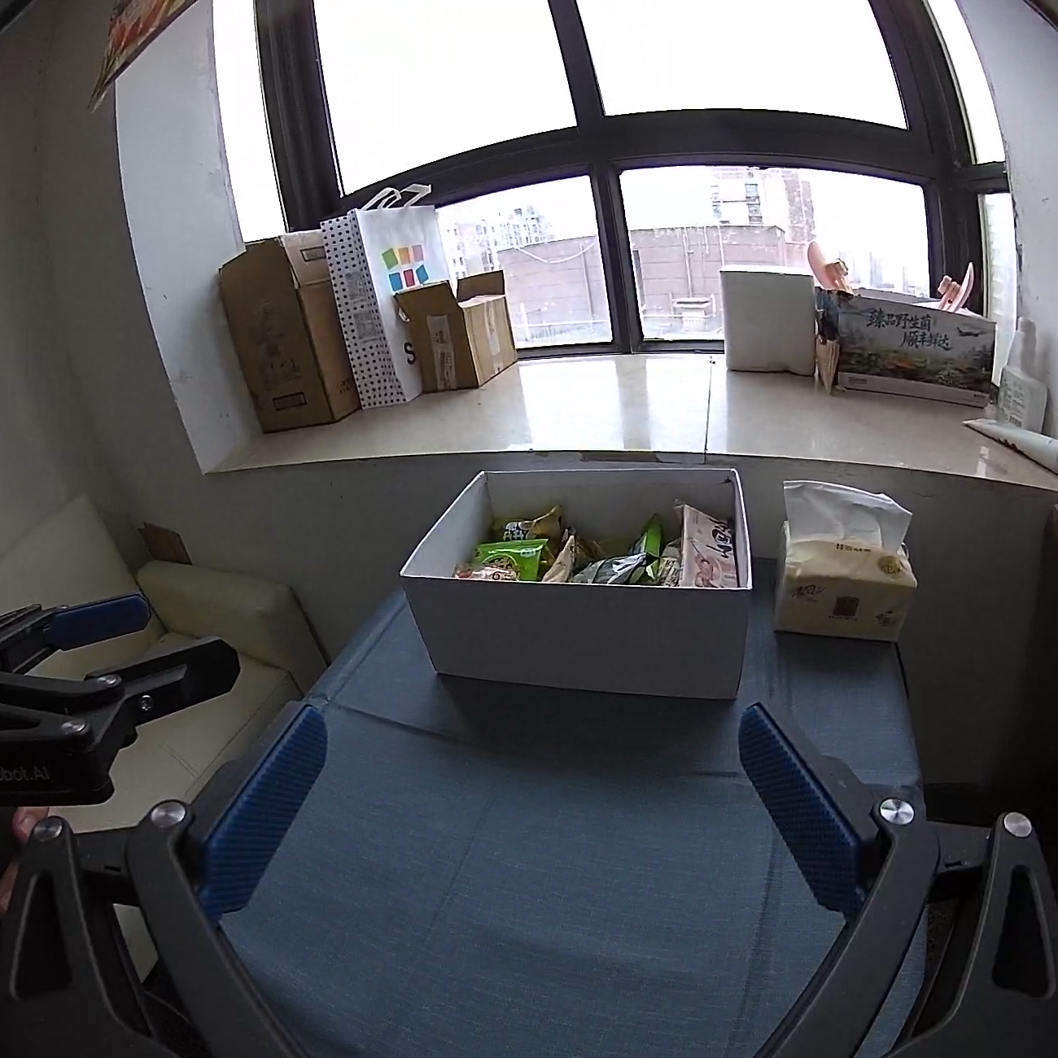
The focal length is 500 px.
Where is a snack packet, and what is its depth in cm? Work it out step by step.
Pixel: (520, 556)
Edges: (473, 559), (541, 559)
Size in the image = 541 - 473 = 68 px
Physical size ≈ 7.4 cm
Depth = focal length · physical size / size in the image = 500 · 7.4 / 68 = 54.4 cm
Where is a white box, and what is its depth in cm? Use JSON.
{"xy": [588, 637], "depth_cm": 39.4}
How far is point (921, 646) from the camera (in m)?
0.511
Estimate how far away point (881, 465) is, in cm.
42.9
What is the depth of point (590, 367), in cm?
89.6
